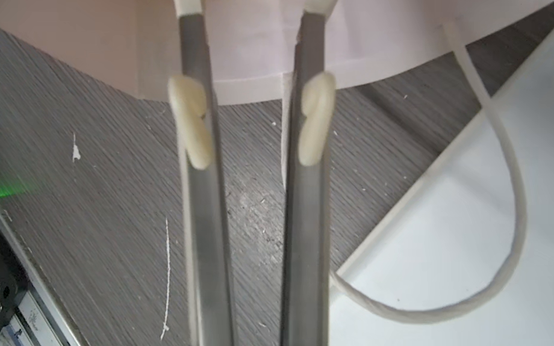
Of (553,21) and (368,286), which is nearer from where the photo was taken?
(553,21)

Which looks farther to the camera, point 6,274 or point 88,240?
point 6,274

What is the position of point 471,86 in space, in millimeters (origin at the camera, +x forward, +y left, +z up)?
(188, -89, 38)

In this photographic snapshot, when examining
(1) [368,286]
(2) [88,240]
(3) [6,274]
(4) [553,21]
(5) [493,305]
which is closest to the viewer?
(4) [553,21]

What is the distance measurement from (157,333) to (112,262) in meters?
0.058

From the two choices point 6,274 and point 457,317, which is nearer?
point 457,317

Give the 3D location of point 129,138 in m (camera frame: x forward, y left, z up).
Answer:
(0.281, 0.105, 0.023)

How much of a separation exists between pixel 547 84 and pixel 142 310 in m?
0.270

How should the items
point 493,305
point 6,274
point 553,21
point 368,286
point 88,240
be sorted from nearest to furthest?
point 553,21
point 493,305
point 368,286
point 88,240
point 6,274

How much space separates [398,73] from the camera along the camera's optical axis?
7.83 inches

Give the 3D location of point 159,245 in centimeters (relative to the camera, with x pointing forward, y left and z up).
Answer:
(27.7, 8.1, -4.6)

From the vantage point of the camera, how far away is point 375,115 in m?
0.208

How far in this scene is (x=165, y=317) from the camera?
0.280 m

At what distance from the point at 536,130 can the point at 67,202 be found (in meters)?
0.311

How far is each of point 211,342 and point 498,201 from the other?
156 millimetres

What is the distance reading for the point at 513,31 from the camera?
17.8cm

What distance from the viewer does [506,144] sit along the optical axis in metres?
0.182

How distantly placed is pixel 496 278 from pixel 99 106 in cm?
26.7

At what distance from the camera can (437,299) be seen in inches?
7.94

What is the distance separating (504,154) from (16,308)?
38.8 cm

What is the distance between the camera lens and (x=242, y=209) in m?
0.247

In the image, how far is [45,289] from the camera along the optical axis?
0.331 metres

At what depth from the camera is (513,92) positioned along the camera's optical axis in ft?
0.585
